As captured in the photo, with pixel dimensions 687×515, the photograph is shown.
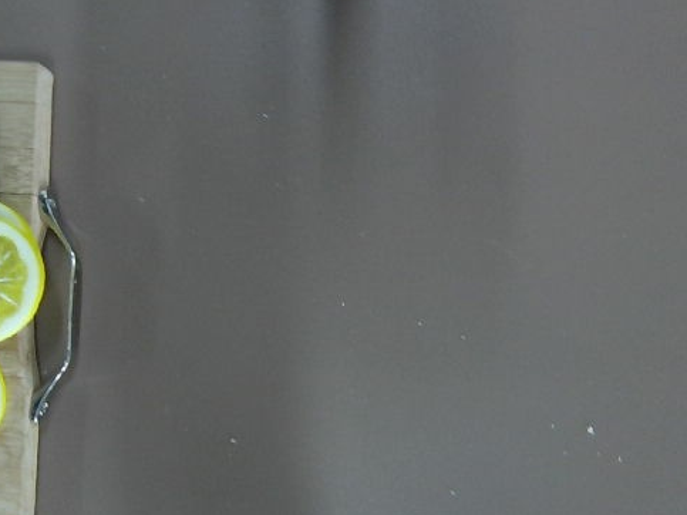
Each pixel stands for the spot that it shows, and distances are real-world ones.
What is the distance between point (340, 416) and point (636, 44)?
0.232 meters

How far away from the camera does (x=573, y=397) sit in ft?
1.072

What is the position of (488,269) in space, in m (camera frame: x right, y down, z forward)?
(0.071, 0.006, 0.328)

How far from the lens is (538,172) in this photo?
12.98 inches

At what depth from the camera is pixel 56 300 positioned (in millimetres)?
324

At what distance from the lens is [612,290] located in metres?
0.328

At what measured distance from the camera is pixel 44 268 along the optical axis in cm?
30.0

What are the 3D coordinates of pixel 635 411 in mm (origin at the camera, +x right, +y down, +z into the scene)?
(142, 75, 327)

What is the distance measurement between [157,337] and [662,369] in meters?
0.249

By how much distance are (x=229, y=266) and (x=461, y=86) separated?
145mm

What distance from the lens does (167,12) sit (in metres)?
0.331

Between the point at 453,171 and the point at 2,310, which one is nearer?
the point at 2,310

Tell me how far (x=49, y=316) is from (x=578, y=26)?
29.9cm

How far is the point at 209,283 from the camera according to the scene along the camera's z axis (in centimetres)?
32.7

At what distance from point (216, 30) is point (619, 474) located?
296mm

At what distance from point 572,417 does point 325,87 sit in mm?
203

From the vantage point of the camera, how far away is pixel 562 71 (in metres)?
0.331

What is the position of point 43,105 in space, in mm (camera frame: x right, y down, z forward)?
(-148, -75, 319)

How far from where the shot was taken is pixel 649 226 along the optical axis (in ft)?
1.081

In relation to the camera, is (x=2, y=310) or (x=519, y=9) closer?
(x=2, y=310)

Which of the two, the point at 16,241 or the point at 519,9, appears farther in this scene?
the point at 519,9
